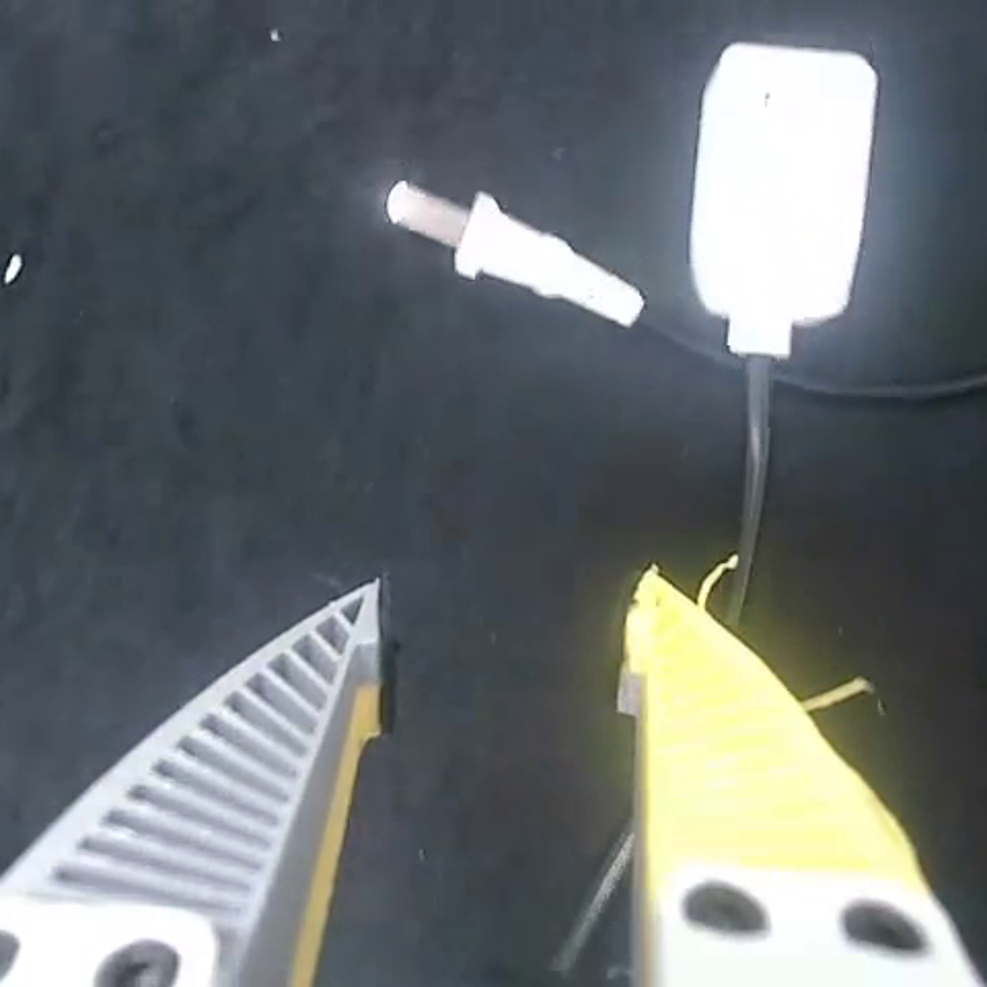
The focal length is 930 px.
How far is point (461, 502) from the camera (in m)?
0.199
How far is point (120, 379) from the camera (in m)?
0.201
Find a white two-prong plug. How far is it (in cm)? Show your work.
Pixel: (513, 247)
Edges: (393, 185), (625, 326)
Size in pixels = √((625 − 393)² + (326 − 185)²) = 271 px
True size ≈ 5.9 cm
Depth = focal length × true size / size in pixels = 930 × 5.9 / 271 = 20.2 cm
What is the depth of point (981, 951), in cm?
19.1
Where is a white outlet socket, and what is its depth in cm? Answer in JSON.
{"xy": [786, 181], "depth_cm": 18.4}
